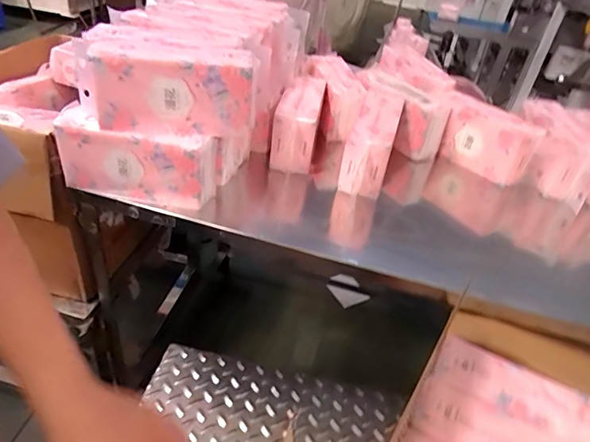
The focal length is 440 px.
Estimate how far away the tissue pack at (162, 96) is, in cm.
72.4
